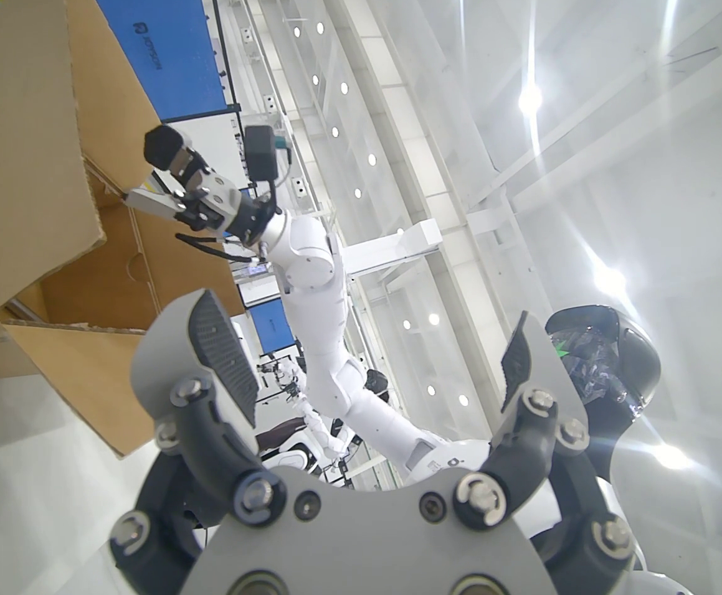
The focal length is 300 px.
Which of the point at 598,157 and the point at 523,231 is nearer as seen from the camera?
the point at 598,157

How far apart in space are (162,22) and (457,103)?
4.05 metres

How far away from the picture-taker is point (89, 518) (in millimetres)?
391

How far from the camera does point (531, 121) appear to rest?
3.79 m

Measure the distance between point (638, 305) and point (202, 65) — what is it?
5089 millimetres

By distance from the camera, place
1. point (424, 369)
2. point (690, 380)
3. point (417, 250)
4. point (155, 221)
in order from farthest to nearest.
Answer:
point (424, 369) > point (417, 250) > point (690, 380) > point (155, 221)

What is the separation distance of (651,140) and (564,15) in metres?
1.71

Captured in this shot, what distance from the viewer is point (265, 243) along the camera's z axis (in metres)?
0.41

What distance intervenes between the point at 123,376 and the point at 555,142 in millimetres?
4844

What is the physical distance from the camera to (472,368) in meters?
5.40

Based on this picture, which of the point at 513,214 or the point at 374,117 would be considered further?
the point at 374,117

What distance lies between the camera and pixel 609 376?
0.41 m

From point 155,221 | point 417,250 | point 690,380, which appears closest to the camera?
point 155,221

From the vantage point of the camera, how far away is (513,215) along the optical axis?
14.415 ft

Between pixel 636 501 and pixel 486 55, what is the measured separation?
657.5 cm

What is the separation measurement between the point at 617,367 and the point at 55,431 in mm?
804

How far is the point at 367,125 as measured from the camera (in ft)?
18.77

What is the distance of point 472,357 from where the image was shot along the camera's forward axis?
211.42 inches

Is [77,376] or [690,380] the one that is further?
[690,380]

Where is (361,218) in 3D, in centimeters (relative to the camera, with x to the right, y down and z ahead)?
(2.5, -183.6, 686.3)

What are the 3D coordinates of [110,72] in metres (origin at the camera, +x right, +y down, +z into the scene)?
(-0.293, -0.262, 0.327)

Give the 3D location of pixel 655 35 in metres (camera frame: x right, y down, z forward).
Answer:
(2.799, -2.519, 2.356)

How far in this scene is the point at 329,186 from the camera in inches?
270.09
